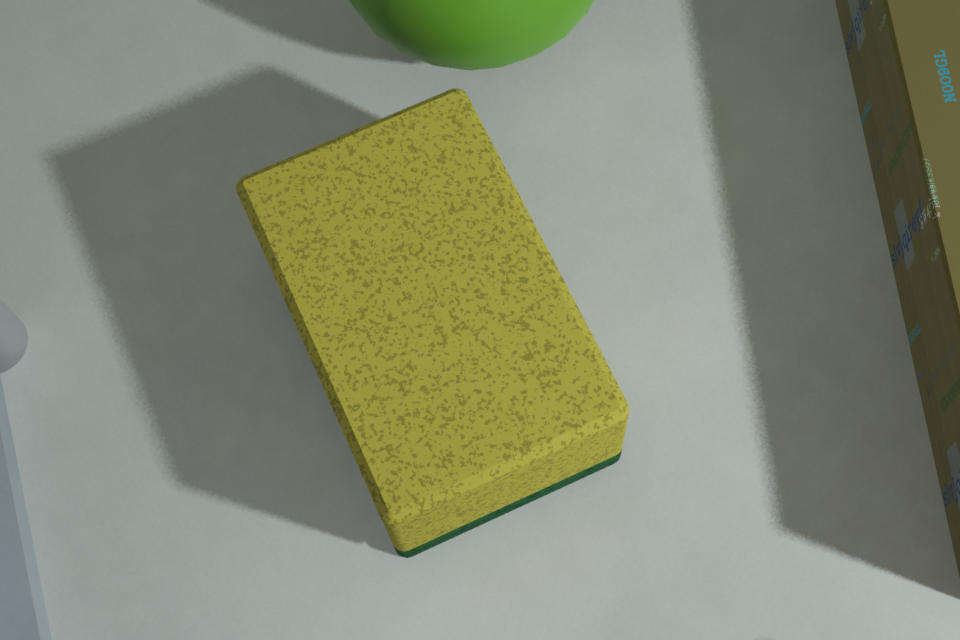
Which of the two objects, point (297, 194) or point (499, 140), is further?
point (499, 140)

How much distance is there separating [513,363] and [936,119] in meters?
0.107

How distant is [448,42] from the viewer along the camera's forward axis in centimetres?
33.3

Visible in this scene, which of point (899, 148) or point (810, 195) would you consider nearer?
point (899, 148)

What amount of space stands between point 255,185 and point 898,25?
14.7 centimetres

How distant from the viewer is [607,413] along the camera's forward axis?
297mm

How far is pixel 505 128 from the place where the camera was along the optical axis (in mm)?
363

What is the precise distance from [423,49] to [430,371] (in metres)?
0.081

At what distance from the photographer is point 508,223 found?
1.027 ft

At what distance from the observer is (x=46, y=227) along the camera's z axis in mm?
358

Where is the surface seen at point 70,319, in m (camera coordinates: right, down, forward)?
(-0.097, 0.000, 0.349)

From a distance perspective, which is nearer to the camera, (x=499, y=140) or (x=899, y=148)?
(x=899, y=148)

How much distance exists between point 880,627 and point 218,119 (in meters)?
0.198

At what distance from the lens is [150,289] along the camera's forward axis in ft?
1.152

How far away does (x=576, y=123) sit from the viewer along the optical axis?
1.189 ft

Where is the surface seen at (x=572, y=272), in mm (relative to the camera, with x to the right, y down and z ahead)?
(22, -11, 348)

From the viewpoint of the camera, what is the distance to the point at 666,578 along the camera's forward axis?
0.322m
